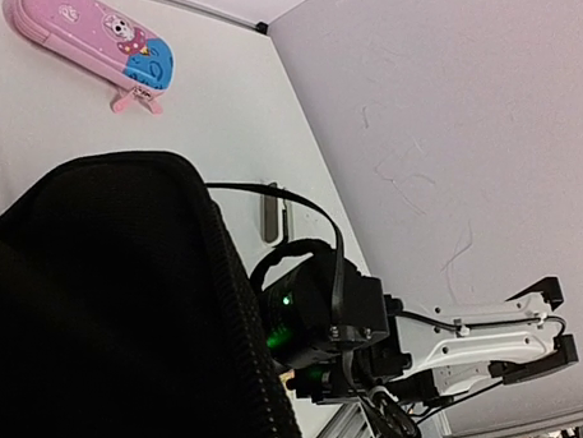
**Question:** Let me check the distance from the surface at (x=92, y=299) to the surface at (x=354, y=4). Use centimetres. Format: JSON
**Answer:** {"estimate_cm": 87}

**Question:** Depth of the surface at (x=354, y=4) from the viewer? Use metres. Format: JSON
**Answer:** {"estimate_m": 0.84}

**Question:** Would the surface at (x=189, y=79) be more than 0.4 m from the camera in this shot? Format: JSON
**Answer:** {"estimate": true}

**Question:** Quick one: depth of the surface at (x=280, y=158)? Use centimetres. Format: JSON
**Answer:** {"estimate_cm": 75}

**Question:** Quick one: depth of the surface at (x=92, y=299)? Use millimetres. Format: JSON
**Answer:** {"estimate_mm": 151}

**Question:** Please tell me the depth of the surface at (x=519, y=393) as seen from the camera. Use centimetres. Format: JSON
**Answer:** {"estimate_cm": 78}

